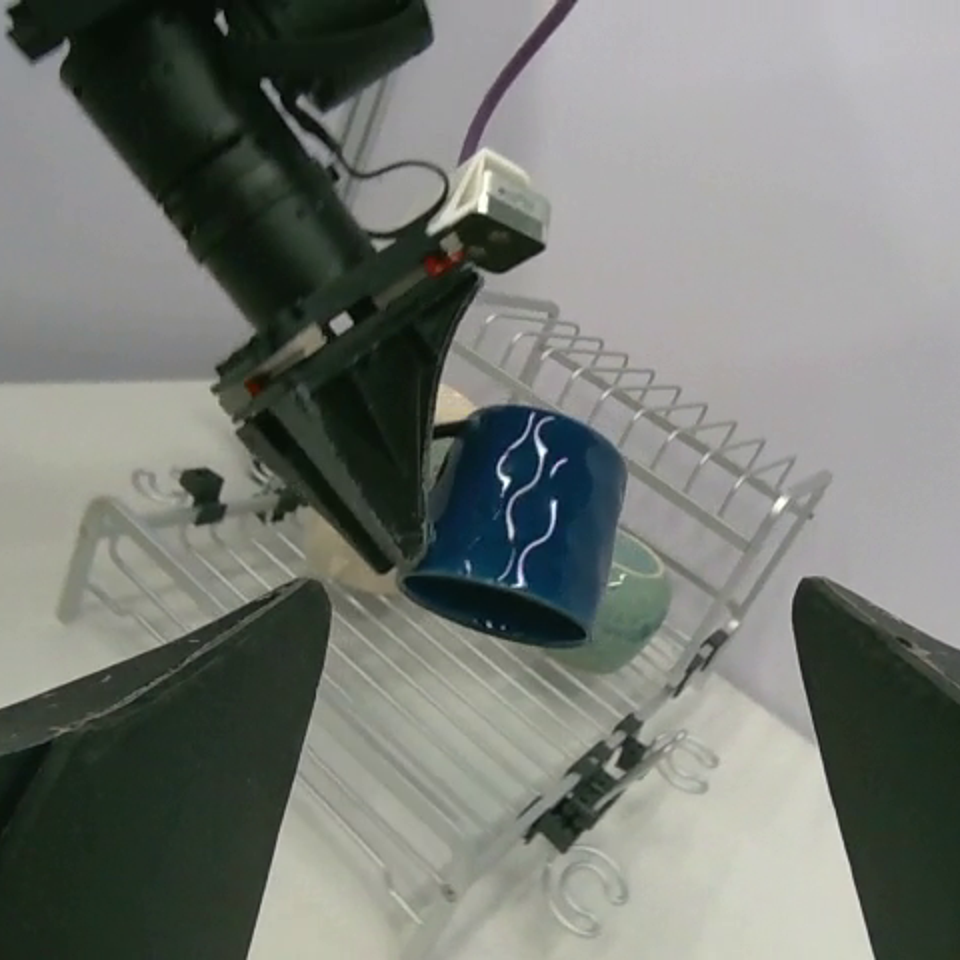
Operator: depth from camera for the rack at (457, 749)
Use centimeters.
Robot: Somewhere near 52.6 centimetres.
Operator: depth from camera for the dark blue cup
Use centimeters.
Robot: Somewhere near 31.3 centimetres.
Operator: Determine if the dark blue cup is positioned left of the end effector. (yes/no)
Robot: yes
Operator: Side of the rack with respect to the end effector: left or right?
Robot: Left, as far as I can tell.
